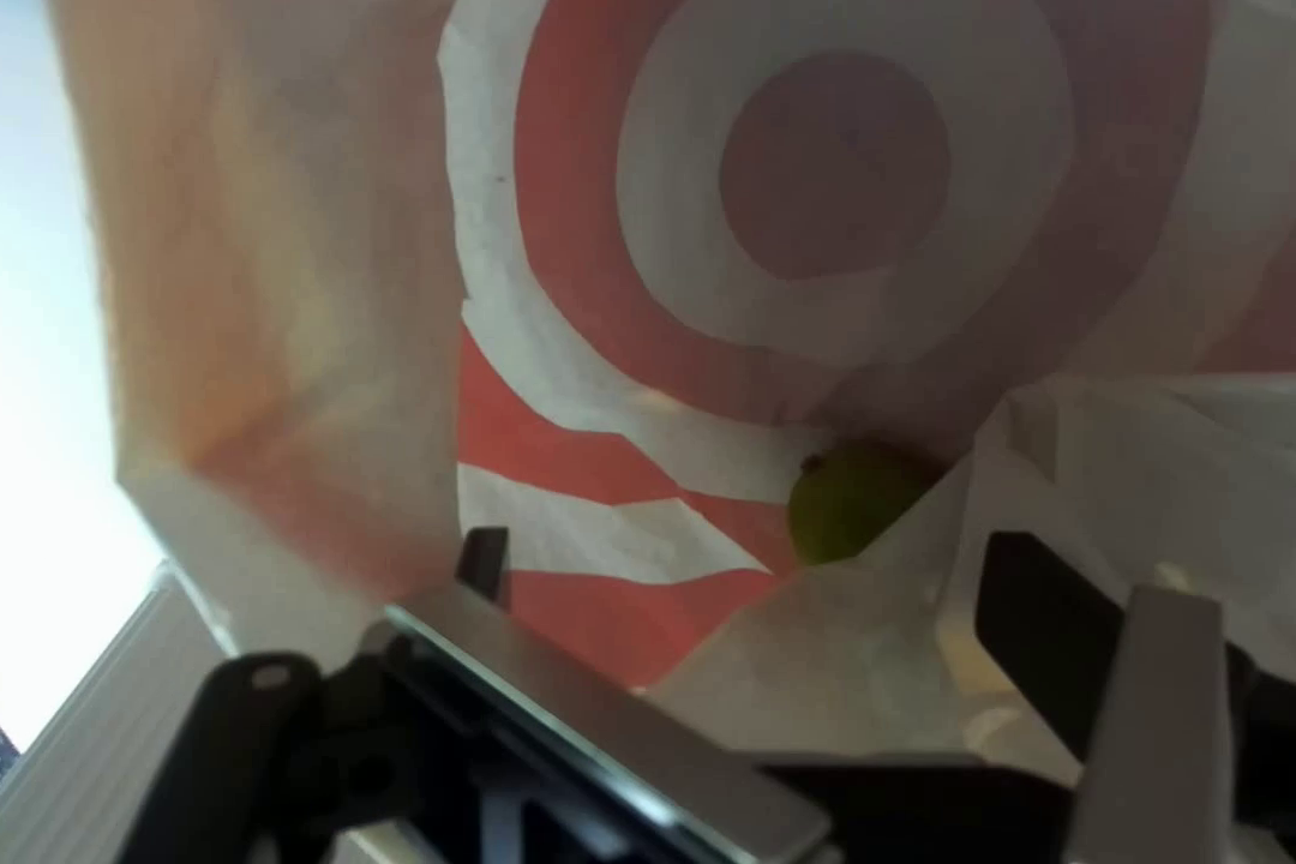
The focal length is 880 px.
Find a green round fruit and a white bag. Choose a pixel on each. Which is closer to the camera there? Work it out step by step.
Green round fruit: pixel (850, 499), depth ≈ 21.5 cm
White bag: pixel (649, 545), depth ≈ 25.7 cm
Depths: 21.5 < 25.7
Closer to the camera: green round fruit
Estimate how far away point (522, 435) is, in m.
0.245
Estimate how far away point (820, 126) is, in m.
0.179
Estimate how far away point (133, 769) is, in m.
0.263
